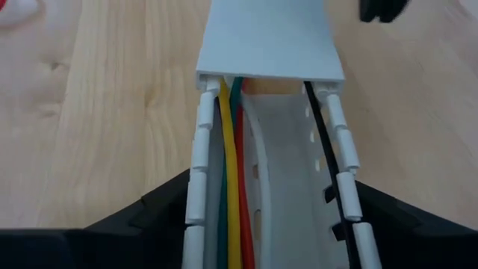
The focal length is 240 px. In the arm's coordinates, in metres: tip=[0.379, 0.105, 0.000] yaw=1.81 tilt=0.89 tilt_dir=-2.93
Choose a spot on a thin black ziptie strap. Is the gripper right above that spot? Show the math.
Thin black ziptie strap: pixel (314, 104)
Where the gripper would land: (262, 182)
Gap right in the picture ~ 0.016 m
Gap up in the picture ~ 0.015 m
Picture right, in the arm's axes = (cos(yaw), sin(yaw)) = (cos(1.81), sin(1.81)) = (-0.237, 0.972)
Picture up, in the arm's axes = (-sin(yaw), cos(yaw)) = (-0.972, -0.237)
Move = gap right * picture right + gap up * picture up = 0.016 * (-0.237, 0.972) + 0.015 * (-0.972, -0.237) = (-0.018, 0.012) m
New position = tip + move = (0.379, 0.105) + (-0.018, 0.012) = (0.361, 0.117) m
Distance to move = sqrt((-0.018)**2 + 0.012**2) = 0.022 m
Lined up (within 0.02 m)? 0.022 >= 0.02, so no
